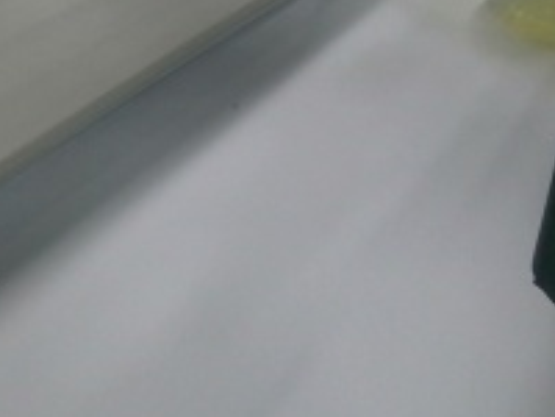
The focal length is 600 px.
Q: Can you tell how far the surface at x=29, y=232 is from the camera? Roughly is fine. Answer in a sentence.
A: It's roughly 237 millimetres from the lens.
Q: Camera distance of the surface at x=265, y=287? Roughly is fine. Answer in a sentence.
A: It's 238 millimetres away.
Q: Say the depth of the surface at x=187, y=354. Roughly is fine. Answer in a sentence.
A: That's 215 millimetres.
Q: If I'm looking through this camera, how far away is the surface at x=550, y=15? Roughly is fine. Tell me briefly.
A: Roughly 362 millimetres.
Q: What is the depth value of the surface at x=456, y=34? Roughly is fine. Answer in a sentence.
A: The camera is 368 millimetres from the surface at x=456, y=34.
Q: The surface at x=1, y=48 vs the surface at x=506, y=415: how much deeper into the scene is the first? Roughly is fine. Tell me briefly.
A: Close to 63 millimetres.
Q: What distance separates the surface at x=456, y=34 from the surface at x=506, y=415? Roughly is fine. Tell me briefly.
A: Roughly 231 millimetres.
